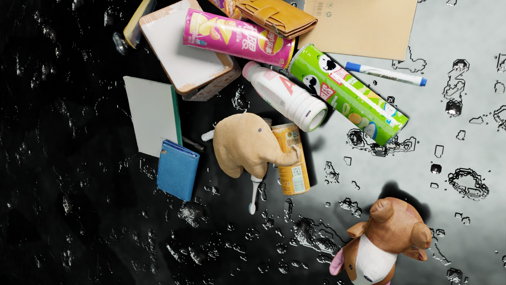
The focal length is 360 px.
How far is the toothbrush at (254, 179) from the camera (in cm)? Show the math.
Edges: (266, 118), (250, 214)
Real size across the line of sight ≈ 21.6 cm
Size in pixels = √((266 − 250)² + (214 − 118)²) = 97 px
Depth = focal length × real size ÷ size in pixels = 360 × 21.6 ÷ 97 = 80.2 cm
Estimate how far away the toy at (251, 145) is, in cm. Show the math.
Edges: (213, 148), (300, 149)
Real size across the line of sight ≈ 17.7 cm
Size in pixels = √((300 − 213)² + (149 − 148)²) = 87 px
Depth = focal length × real size ÷ size in pixels = 360 × 17.7 ÷ 87 = 73.2 cm
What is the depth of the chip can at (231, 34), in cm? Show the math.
Edges: (184, 25), (293, 51)
Real size across the line of sight ≈ 21.8 cm
Size in pixels = √((293 − 184)² + (51 − 25)²) = 112 px
Depth = focal length × real size ÷ size in pixels = 360 × 21.8 ÷ 112 = 70.1 cm
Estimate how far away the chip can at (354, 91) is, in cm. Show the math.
Edges: (295, 53), (396, 133)
Real size across the line of sight ≈ 24.2 cm
Size in pixels = √((396 − 295)² + (133 − 53)²) = 129 px
Depth = focal length × real size ÷ size in pixels = 360 × 24.2 ÷ 129 = 67.5 cm
